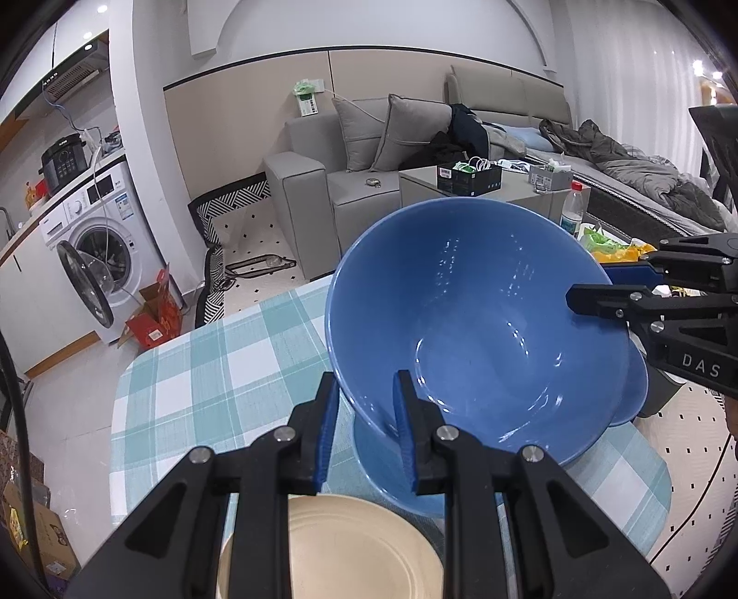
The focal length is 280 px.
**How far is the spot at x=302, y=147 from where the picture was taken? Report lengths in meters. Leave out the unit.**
1.470

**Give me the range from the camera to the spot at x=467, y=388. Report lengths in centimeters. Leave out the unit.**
17.2

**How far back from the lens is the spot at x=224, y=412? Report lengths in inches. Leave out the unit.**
13.1

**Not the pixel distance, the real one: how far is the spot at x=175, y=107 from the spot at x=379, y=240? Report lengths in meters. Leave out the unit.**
1.833

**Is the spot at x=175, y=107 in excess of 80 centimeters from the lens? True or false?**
True.

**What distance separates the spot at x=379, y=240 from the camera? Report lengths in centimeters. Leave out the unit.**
16.7

